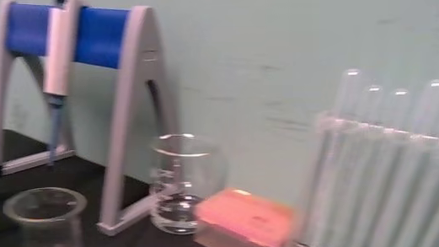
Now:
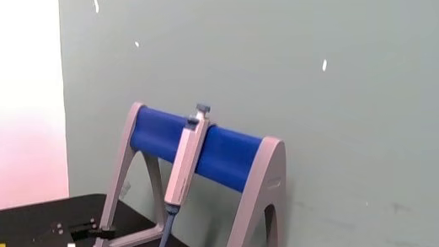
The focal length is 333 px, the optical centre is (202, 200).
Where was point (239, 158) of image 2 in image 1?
[113, 34]
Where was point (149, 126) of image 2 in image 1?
[23, 23]
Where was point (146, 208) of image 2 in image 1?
[46, 135]
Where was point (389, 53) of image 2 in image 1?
out of view
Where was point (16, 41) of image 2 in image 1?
out of view
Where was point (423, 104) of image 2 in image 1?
out of view
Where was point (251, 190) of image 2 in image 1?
[126, 62]
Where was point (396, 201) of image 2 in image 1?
[263, 63]
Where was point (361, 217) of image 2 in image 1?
[238, 87]
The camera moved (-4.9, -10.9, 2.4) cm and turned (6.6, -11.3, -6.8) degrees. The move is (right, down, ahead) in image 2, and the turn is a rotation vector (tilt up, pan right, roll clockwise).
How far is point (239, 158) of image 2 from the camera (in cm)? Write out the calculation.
Same point in image 1: (113, 34)
Lens distortion: small
With the camera's turn undone = (113, 34) rotated by (-6.6, 11.3, 6.8) degrees = (200, 78)
Parallax in y = 78 - 158 = -80 px
Pixels from centre = 78 - 200 = -122 px
Depth = (focal length × move down - pixels from centre × move ahead) / parallax = (333 × (-10.9) - (-122) × 2.4) / (-80) = (-3629.7 - (-292.8)) / (-80) = -3336.9 / (-80) = 41.7 cm
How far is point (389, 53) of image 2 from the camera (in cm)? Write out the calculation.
Same point in image 1: out of view, so can't triangulate
Estimated depth ≈ 35.3 cm
